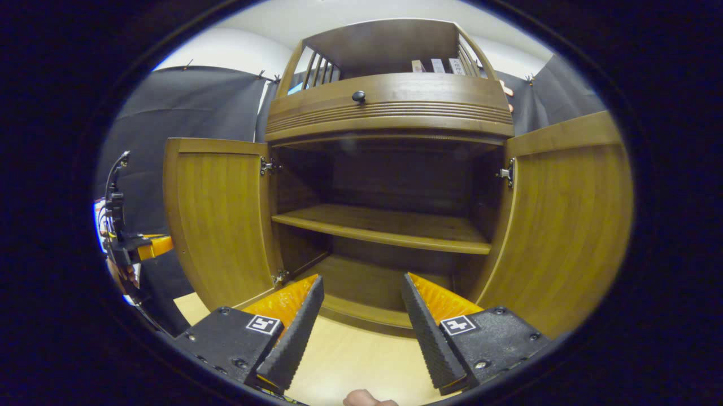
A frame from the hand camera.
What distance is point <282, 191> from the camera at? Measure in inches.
Approx. 18.3 in
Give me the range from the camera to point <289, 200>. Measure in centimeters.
Approx. 49.3 cm
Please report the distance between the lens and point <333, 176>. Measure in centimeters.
Approx. 66.4 cm
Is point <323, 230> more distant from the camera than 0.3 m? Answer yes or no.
Yes
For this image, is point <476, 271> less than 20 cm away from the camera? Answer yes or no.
No
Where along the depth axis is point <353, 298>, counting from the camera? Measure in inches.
Approx. 20.0 in
